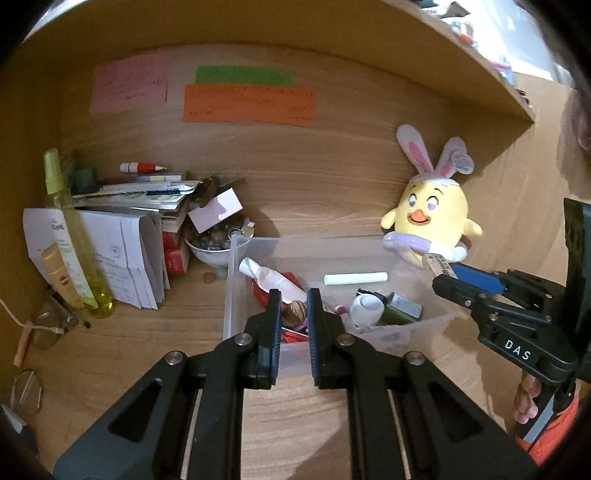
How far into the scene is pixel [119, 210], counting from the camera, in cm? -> Pixel [119, 210] sits about 19.2 centimetres away.
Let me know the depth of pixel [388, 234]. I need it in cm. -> The camera is 43.1 centimetres from pixel [388, 234].
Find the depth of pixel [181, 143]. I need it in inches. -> 11.9 inches.
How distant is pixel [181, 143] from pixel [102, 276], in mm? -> Around 230 millimetres, point to point.
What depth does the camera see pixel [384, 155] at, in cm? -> I'd estimate 40.0 centimetres.
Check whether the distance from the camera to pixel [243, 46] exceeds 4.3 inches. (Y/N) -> Y
